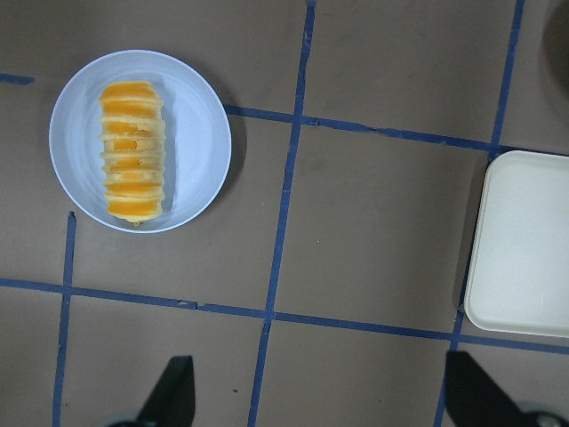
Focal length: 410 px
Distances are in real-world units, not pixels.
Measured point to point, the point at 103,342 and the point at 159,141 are 0.26 metres apart.
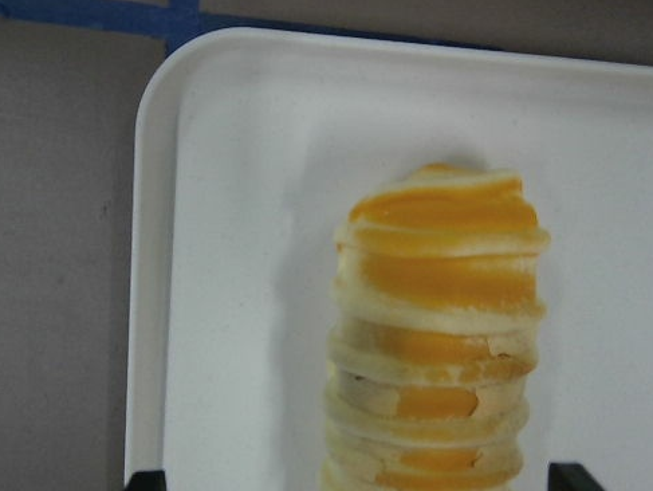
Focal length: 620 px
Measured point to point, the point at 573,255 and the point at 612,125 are 0.04 metres apart.
